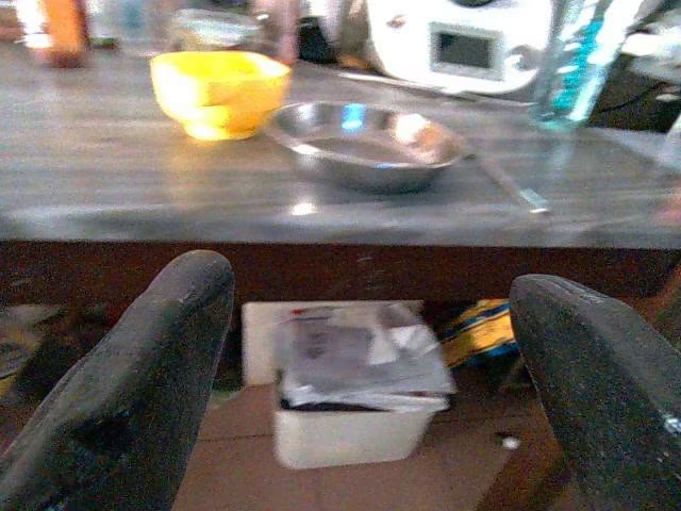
[INFO] depth at the surface at 190,116: 33.1cm
[INFO] the surface at 657,44 z distance from camera: 73.4cm
[INFO] range to the surface at 469,169: 39.8cm
[INFO] farther item, the surface at 588,422 vs the surface at 426,320: The surface at 426,320
[INFO] camera-nearest of the surface at 145,466 and the surface at 316,248: The surface at 145,466
